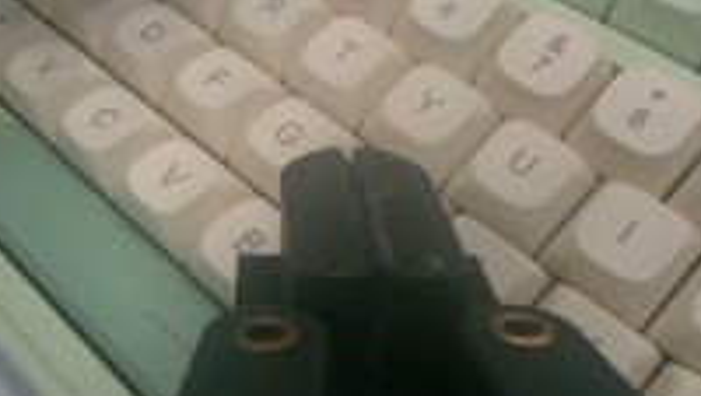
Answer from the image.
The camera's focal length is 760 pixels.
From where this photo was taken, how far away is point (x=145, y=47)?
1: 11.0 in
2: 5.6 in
2
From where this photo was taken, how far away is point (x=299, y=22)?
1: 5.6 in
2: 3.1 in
1
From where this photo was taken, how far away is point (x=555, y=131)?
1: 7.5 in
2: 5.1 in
2
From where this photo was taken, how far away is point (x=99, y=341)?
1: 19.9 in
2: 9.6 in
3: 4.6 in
3
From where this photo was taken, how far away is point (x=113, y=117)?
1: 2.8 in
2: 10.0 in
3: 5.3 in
3
